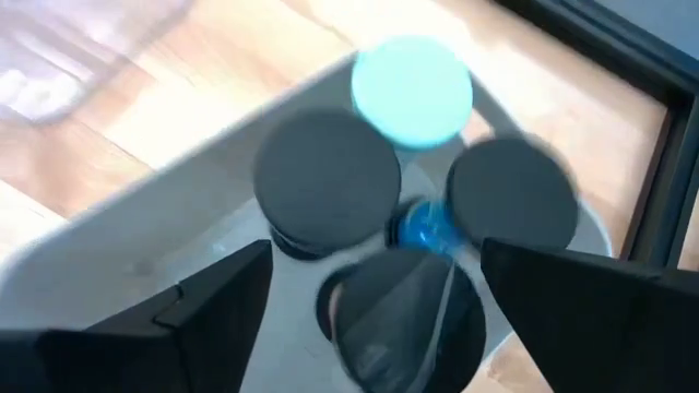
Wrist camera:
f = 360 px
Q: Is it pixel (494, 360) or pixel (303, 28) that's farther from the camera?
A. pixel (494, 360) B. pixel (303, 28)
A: B
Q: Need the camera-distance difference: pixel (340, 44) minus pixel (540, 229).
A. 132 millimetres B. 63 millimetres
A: A
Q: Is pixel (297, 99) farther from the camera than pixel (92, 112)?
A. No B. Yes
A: A
